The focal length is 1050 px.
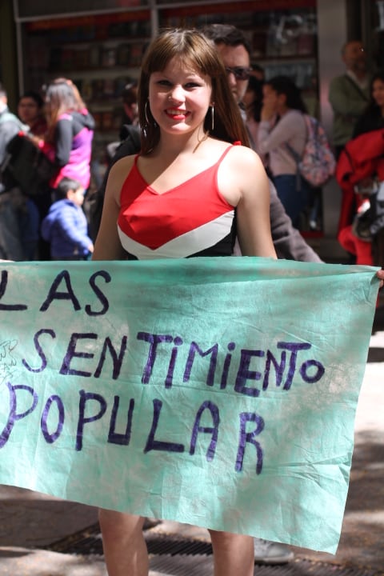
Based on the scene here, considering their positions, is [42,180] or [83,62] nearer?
[42,180]

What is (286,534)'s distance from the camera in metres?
2.85

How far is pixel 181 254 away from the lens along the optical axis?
312 cm

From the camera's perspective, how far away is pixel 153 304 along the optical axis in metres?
3.14

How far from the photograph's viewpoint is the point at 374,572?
13.1ft

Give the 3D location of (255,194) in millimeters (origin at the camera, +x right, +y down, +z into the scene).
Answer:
(189, -279, 3119)

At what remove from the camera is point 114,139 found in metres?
13.4

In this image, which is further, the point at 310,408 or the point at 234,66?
the point at 234,66

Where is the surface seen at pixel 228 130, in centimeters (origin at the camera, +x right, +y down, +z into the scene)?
(11, -49, 330)

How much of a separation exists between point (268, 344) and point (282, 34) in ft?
32.2

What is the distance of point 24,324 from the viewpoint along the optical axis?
333cm

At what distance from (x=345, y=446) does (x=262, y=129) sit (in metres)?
7.84

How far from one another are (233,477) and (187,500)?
0.51ft

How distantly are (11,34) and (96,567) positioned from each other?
10831 millimetres

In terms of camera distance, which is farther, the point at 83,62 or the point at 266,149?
the point at 83,62

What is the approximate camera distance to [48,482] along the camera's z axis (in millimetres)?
3203

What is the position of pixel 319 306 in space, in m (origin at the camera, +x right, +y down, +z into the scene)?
(0.35, 0.05, 2.91)

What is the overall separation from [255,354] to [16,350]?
0.82 meters

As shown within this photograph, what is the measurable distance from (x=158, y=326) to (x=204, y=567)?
1404 mm

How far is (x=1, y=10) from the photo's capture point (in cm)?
1378

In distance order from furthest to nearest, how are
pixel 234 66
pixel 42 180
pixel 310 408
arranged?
pixel 42 180 → pixel 234 66 → pixel 310 408

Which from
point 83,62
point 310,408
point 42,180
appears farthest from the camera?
point 83,62

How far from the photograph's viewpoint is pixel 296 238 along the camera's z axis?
12.7 feet
